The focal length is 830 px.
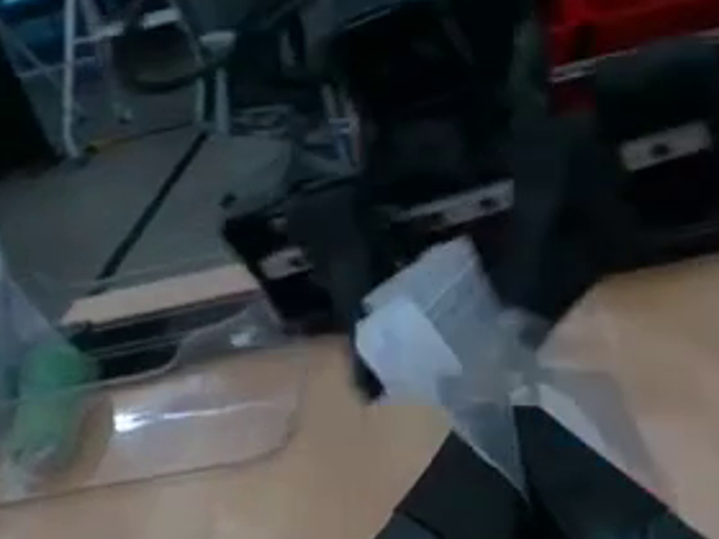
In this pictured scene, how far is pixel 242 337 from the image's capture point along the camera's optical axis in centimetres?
68.7

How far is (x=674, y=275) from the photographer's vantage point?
61.4 cm

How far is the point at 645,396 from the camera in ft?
1.625

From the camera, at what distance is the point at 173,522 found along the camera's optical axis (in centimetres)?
51.5

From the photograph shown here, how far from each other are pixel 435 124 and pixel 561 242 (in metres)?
0.071

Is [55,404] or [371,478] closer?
[371,478]

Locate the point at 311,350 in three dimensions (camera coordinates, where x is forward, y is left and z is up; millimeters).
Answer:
(660, 36, -64)

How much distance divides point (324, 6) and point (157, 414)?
42.4 cm

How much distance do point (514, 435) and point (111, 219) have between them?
3.833 meters

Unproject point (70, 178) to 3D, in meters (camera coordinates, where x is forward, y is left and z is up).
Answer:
(4.526, 1.498, 0.474)

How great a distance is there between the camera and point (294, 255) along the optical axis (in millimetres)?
325

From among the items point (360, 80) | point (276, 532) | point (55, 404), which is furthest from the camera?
point (55, 404)

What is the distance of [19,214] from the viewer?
4.151 metres

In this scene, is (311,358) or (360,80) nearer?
(360,80)

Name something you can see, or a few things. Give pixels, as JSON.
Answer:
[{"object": "clear bag", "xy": [494, 409]}]

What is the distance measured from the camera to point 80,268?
10.776 feet

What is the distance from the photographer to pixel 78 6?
471.3 centimetres

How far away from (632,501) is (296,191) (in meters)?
0.239
